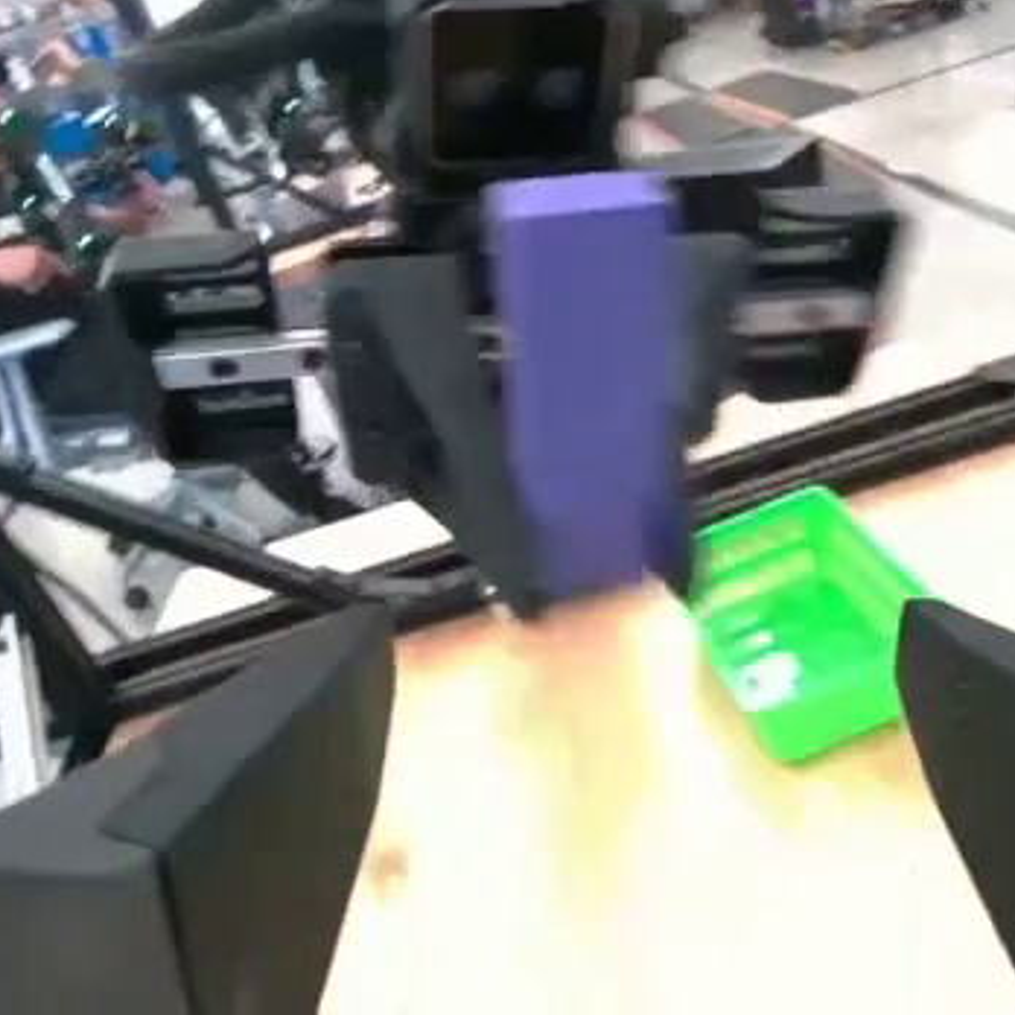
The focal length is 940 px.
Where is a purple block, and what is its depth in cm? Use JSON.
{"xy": [581, 228], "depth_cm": 14.3}
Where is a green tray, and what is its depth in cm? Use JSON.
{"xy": [800, 602], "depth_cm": 56.0}
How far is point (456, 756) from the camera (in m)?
0.538
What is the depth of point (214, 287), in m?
0.215
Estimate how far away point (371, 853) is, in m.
0.496
